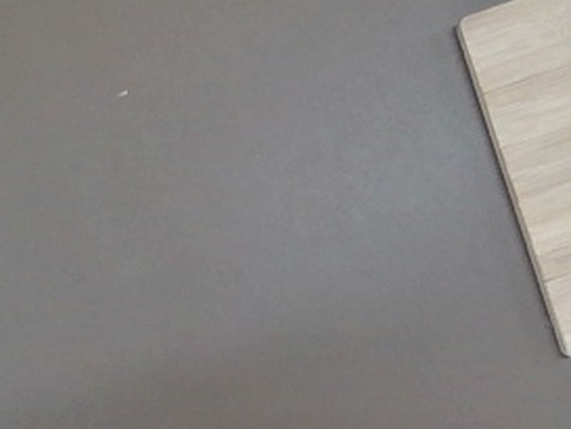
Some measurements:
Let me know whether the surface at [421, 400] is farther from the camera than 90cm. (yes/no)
No.
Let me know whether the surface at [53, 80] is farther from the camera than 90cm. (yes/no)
No.
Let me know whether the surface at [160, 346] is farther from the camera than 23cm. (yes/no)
Yes.
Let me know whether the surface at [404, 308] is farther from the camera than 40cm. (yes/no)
Yes.
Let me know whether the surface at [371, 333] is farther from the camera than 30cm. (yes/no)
Yes.
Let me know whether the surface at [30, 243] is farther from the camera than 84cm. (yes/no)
No.
